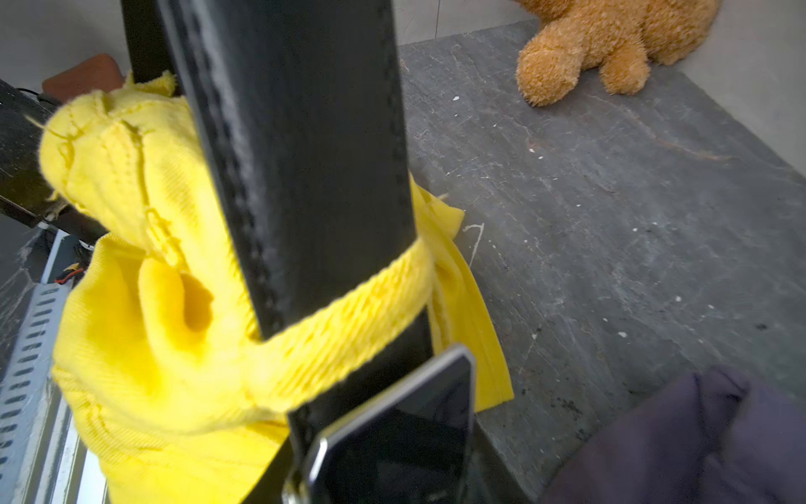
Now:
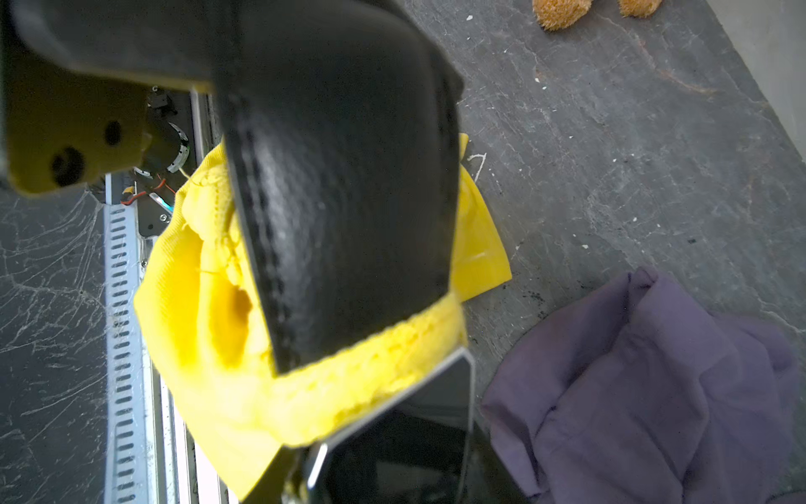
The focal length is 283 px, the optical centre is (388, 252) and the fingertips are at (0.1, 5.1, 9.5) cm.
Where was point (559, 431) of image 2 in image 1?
out of view
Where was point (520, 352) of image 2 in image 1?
[559, 495]
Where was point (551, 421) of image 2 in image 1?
out of view
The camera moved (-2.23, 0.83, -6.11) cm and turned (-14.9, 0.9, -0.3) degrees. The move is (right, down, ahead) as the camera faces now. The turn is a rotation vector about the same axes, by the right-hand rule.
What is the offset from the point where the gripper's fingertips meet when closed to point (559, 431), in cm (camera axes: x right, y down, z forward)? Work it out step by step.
Match in image 1: out of view, so can't triangulate
Depth ≈ 26.7 cm
Right of the camera ≈ 16.2 cm
Down from the camera ≈ 15.9 cm
Offset = (right, down, depth) − fingertips = (16.2, 15.9, 26.7) − (0.1, 5.1, 9.5) = (16.1, 10.8, 17.2) cm
If I closed now, would that point be between the fingertips? no
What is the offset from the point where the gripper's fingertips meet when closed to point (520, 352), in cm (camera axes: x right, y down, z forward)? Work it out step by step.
Match in image 1: (559, 495)
Lens distortion: small
Corrected for the turn = (559, 495) rotated by (14.9, -0.9, 0.3) degrees = (526, 388)
Parallax in y = 388 − 352 = 36 px
Pixels from centre = 388 − 252 = 136 px
Depth = (focal length × move down − pixels from centre × move ahead) / parallax = (283 × 0.83 − 136 × (-6.11)) / 36 = (234.89 − (-830.96)) / 36 = 1065.85 / 36 = 29.6 cm
Right of the camera ≈ 13.9 cm
Down from the camera ≈ 9.8 cm
Offset = (right, down, depth) − fingertips = (13.9, 9.8, 29.6) − (0.1, 5.1, 9.5) = (13.8, 4.7, 20.1) cm
If I closed now, would that point be between the fingertips? no
